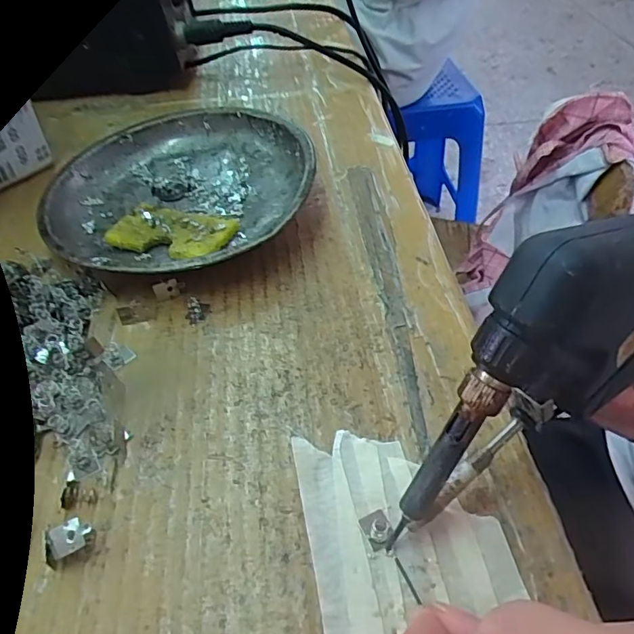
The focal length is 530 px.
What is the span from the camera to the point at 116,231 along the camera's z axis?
273 millimetres

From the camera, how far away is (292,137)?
296 mm

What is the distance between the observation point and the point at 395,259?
26.4 cm

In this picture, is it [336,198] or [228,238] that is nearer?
[228,238]

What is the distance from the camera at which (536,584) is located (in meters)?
0.16

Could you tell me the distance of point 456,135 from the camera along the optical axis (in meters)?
1.10

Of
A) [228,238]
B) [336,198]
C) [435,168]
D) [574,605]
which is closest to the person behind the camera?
[574,605]

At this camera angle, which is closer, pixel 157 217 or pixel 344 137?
pixel 157 217

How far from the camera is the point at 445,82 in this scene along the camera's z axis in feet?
3.56

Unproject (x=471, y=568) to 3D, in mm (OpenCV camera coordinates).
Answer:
(49, 79, 166)

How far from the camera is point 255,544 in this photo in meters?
0.17

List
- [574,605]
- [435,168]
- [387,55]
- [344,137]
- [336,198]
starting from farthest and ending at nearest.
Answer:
[435,168] > [387,55] > [344,137] > [336,198] > [574,605]

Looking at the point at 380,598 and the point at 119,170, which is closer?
the point at 380,598

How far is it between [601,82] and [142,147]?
2.33 metres

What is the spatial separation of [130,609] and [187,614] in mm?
18

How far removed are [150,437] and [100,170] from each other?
0.608 ft

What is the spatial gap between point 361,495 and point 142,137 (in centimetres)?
25.6

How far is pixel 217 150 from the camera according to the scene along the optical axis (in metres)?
0.32

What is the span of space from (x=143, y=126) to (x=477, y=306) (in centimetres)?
64.4

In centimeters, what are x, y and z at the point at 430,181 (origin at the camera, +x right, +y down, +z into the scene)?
(32.3, -38.4, 150.3)

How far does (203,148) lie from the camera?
327 mm

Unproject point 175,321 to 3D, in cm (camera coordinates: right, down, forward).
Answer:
(-6.5, 0.2, 24.3)

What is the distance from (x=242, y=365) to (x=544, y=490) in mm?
125
